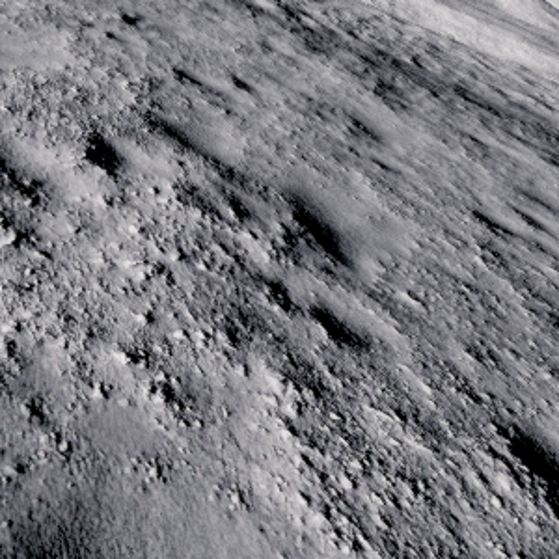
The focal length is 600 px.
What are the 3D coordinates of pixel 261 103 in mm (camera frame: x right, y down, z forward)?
(-235, -2411, 7974)

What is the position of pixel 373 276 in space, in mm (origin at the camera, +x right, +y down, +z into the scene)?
(700, -69, 5064)

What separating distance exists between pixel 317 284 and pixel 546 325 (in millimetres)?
2266

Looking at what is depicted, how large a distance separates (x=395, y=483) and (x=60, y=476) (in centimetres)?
166

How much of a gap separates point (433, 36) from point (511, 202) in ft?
62.5

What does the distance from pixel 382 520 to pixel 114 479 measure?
125cm

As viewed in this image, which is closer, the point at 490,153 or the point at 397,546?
the point at 397,546

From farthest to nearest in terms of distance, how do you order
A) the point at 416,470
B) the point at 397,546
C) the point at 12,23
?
the point at 12,23 > the point at 416,470 > the point at 397,546

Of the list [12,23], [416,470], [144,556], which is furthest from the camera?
[12,23]

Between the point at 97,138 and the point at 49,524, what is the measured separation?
351 cm

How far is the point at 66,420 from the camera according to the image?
105 inches

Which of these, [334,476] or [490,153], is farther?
[490,153]

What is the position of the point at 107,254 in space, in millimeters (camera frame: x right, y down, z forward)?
(-1100, -159, 3724)

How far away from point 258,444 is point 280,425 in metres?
0.20

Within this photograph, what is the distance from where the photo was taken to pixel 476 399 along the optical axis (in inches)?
168

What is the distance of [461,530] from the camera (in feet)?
10.8

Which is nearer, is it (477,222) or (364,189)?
(364,189)

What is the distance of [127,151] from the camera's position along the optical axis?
16.4 ft

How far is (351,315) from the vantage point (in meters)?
4.41

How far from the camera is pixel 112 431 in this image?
2741 mm

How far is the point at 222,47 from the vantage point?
9.79m

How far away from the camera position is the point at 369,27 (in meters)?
19.9

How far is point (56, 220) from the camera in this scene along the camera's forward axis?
12.4ft
